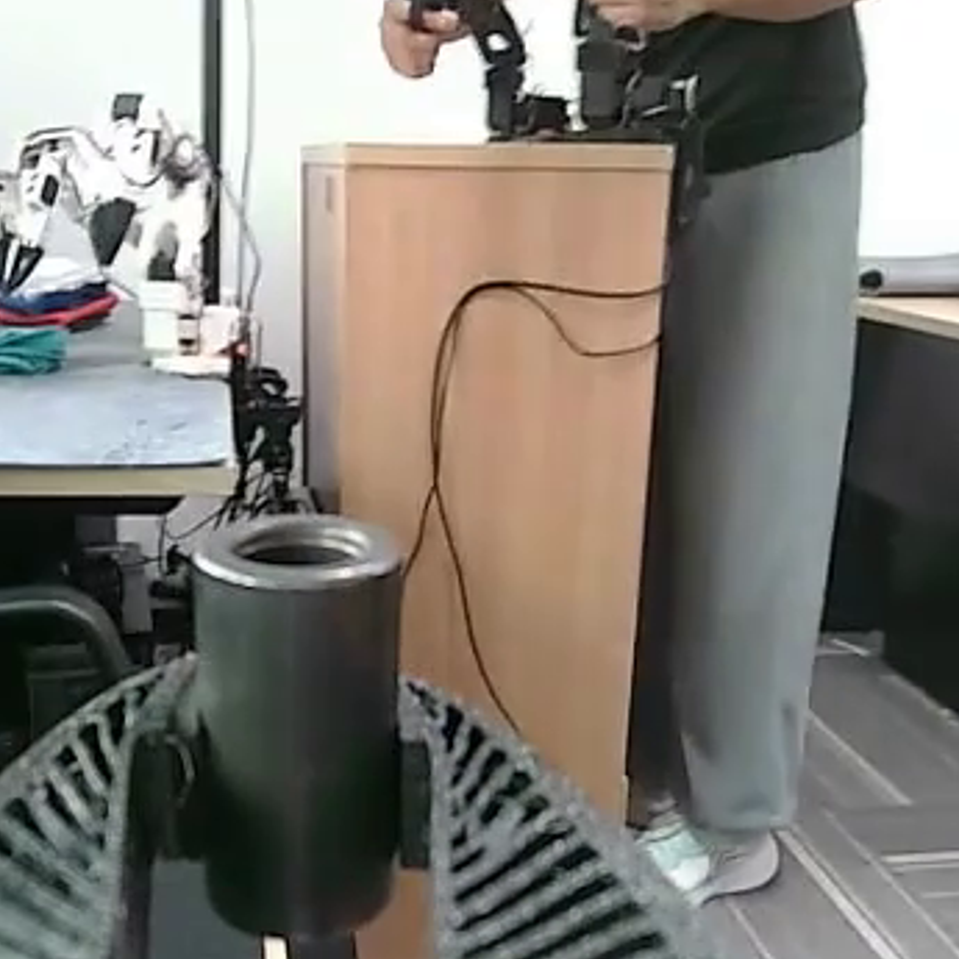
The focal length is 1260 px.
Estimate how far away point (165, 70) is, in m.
1.626
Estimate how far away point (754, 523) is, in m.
1.344
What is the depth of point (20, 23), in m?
1.578
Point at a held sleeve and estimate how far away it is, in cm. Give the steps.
Position in the image: (296, 649)
Edges: (171, 725), (399, 727)
Span in the image = sqrt((399 - 171)**2 + (727 - 725)**2) = 228 px
True span ~ 2.2 cm
Distance = focal length * true span / span in the image = 1260 * 2.2 / 228 = 12.2 cm
